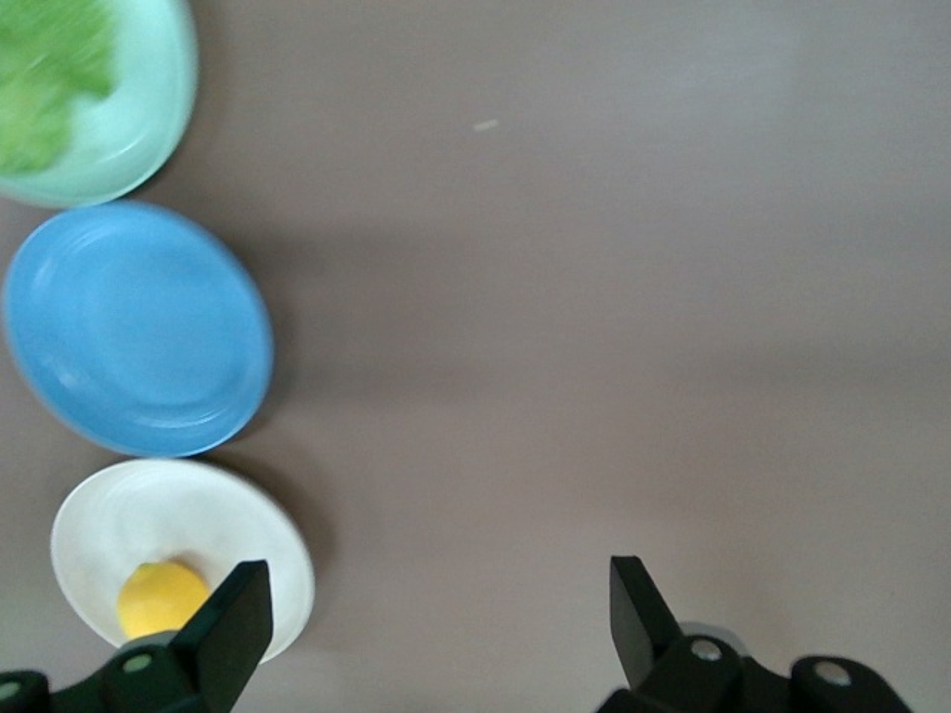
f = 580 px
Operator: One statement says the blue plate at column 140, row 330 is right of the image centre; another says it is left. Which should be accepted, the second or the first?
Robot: the second
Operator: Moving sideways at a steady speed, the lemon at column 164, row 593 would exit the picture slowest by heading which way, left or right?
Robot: right
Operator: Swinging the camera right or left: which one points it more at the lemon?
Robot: left
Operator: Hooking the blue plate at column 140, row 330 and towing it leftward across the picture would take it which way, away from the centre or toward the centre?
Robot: away from the centre
